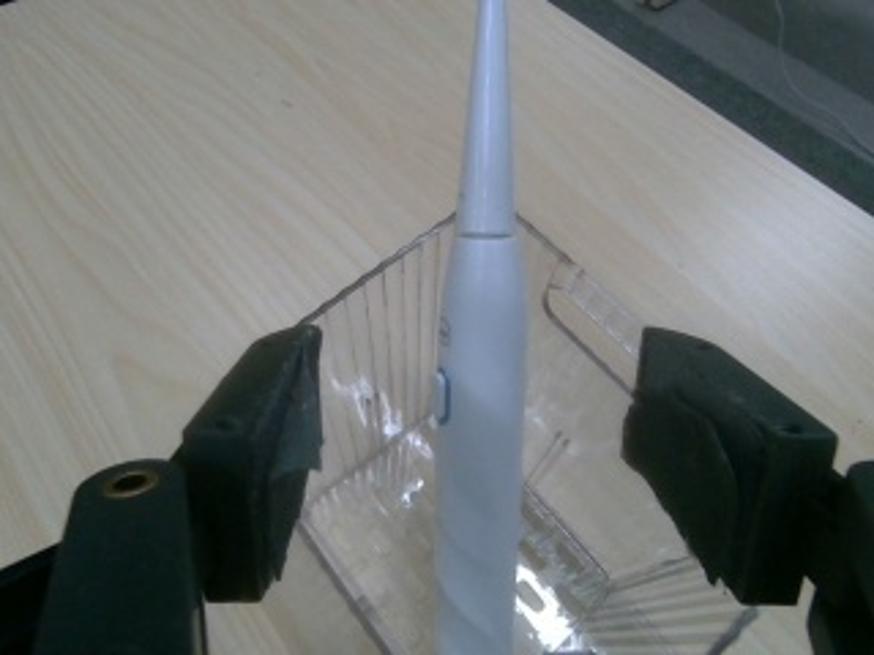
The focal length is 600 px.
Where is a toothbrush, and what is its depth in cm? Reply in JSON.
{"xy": [482, 375], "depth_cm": 15.1}
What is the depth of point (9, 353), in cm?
25.3
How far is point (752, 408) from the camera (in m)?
0.074
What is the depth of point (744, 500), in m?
0.073
